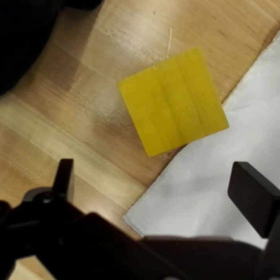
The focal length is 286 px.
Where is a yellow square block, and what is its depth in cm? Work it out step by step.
Location: (173, 101)
Endpoints: (131, 118), (214, 86)
Size in pixels = √((214 − 131)² + (118 − 86)²) = 89 px
Actual size ≈ 5.0 cm
Distance from the camera = focal length × actual size / size in pixels = 286 × 5.0 / 89 = 16.1 cm
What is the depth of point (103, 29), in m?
0.211
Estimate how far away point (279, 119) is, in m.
0.203
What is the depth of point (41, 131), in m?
0.237
